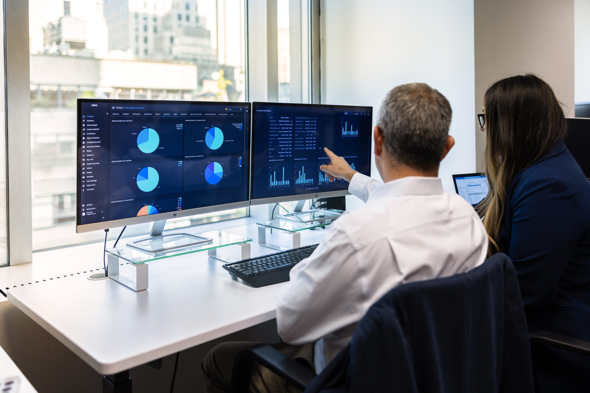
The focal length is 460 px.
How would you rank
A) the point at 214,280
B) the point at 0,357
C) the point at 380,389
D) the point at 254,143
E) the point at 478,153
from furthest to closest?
the point at 478,153, the point at 254,143, the point at 214,280, the point at 0,357, the point at 380,389

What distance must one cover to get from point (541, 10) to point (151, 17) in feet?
7.38

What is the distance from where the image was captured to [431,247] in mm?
962

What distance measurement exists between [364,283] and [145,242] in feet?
3.23

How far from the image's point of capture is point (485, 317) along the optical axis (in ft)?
3.08

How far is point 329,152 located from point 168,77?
90cm

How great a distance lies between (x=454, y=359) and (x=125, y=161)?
117 centimetres

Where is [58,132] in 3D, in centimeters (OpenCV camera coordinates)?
(-100, -27, 194)

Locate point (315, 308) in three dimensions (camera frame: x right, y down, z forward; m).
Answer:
(0.04, 0.24, 0.99)

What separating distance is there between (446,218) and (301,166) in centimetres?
111

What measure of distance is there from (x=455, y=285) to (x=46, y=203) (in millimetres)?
1744

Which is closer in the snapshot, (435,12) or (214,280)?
(214,280)

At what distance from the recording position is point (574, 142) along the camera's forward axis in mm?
2687

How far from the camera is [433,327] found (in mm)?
851

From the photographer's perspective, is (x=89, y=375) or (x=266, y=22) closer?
(x=89, y=375)

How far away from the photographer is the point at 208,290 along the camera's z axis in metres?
1.45

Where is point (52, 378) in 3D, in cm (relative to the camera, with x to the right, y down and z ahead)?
(-86, 65, 163)

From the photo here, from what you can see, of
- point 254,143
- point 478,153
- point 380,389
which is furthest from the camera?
point 478,153

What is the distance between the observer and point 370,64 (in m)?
2.66

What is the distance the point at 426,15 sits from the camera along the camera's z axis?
2385 mm

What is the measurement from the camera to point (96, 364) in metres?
1.00

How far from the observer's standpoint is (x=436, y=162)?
106 centimetres

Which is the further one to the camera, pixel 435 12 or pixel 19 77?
pixel 435 12
